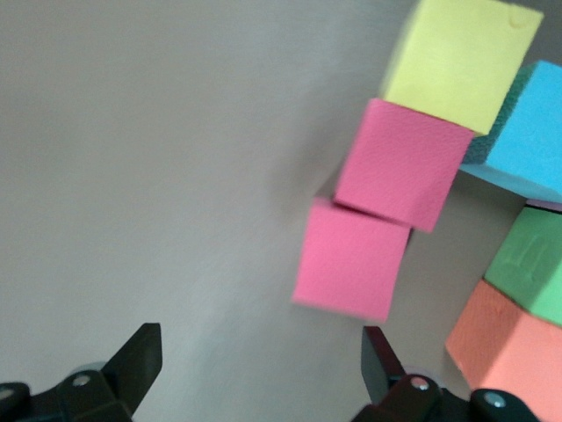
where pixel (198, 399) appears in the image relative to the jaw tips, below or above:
below
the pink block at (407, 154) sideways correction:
78 millimetres to the right
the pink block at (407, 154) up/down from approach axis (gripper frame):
93 millimetres up
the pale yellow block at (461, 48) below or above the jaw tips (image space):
above
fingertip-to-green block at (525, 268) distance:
171 millimetres
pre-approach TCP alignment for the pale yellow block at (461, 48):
101 millimetres to the right / 145 millimetres up
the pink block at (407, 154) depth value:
185 millimetres
